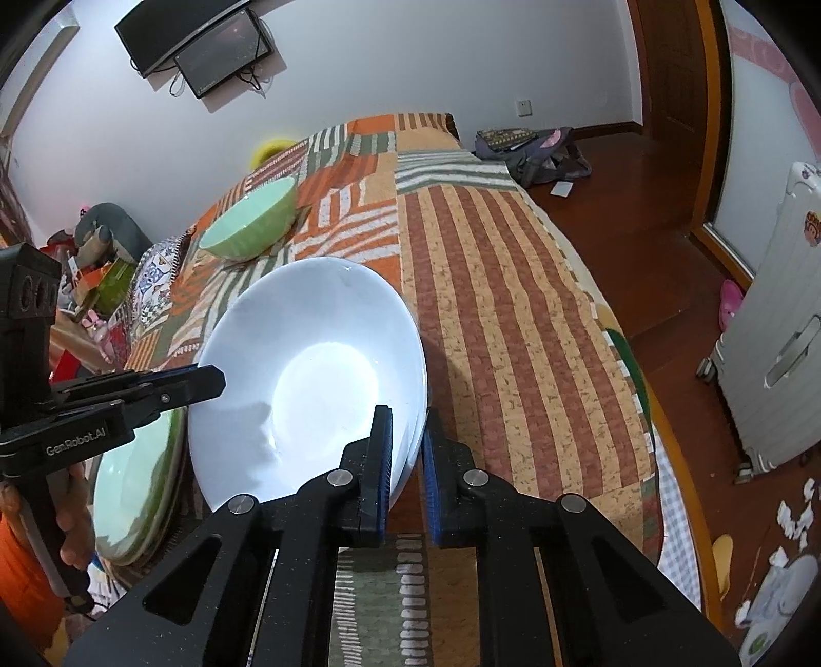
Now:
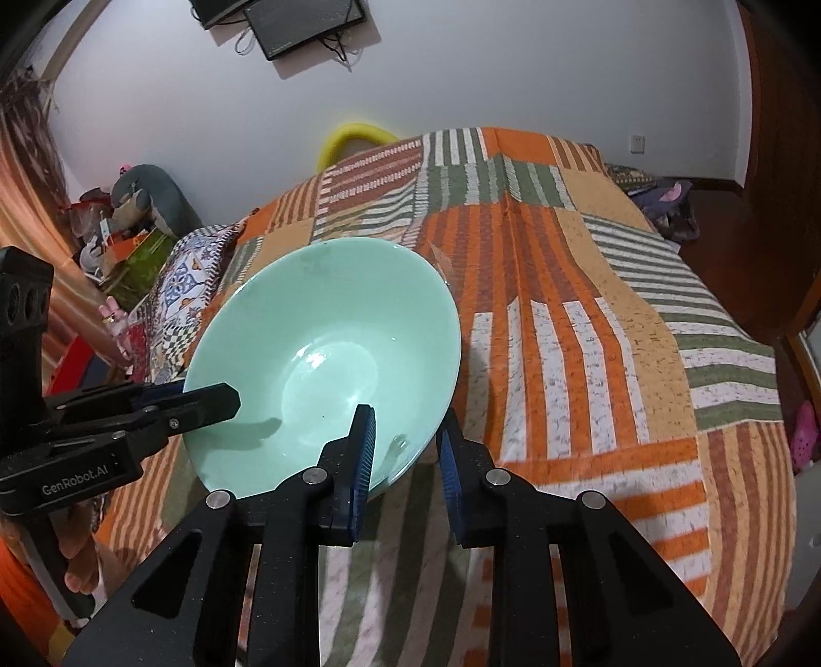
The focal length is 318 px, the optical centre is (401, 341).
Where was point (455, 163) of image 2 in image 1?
[326, 147]
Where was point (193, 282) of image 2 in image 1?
[160, 273]
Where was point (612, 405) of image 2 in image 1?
[352, 201]
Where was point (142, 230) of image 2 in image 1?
[107, 262]
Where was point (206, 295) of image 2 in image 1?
[171, 279]
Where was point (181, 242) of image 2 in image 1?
[146, 254]
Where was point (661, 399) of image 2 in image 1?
[377, 191]
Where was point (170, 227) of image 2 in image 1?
[131, 255]
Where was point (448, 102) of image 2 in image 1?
[347, 108]
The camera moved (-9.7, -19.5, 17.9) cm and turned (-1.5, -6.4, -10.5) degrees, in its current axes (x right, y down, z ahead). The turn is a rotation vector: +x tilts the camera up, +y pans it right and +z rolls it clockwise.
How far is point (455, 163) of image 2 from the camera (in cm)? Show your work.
In image 1: (326, 147)
Lens distortion: too large to triangulate
Estimated depth ≈ 41.2 cm
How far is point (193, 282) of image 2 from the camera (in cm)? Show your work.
In image 1: (160, 273)
Lens distortion: too large to triangulate
Estimated depth ≈ 57.3 cm
